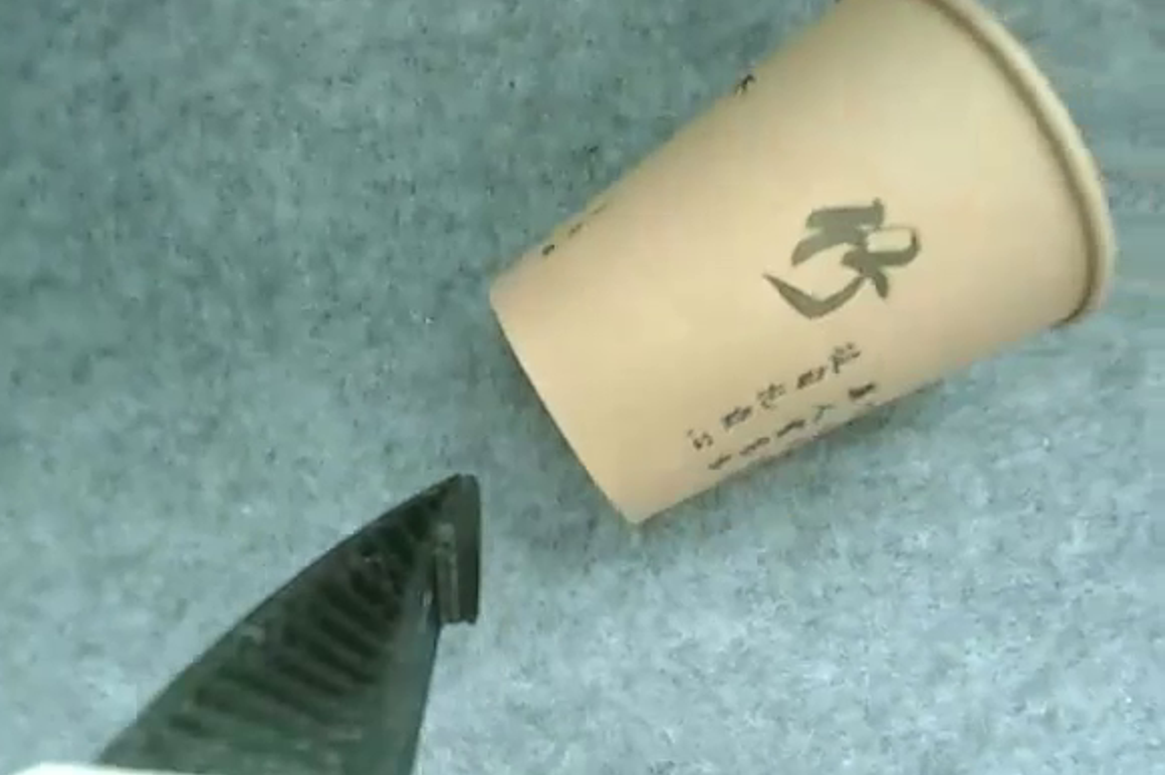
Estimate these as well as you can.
- the tan paper cup broader than 10 centimeters
[A] No
[B] Yes
- A
- Give an estimate of the overall length of the tan paper cup.
[A] 5.9 centimeters
[B] 8.9 centimeters
- B
- Where along the depth axis is the tan paper cup, counting from the camera?
[A] 21.7 centimeters
[B] 14.1 centimeters
- B
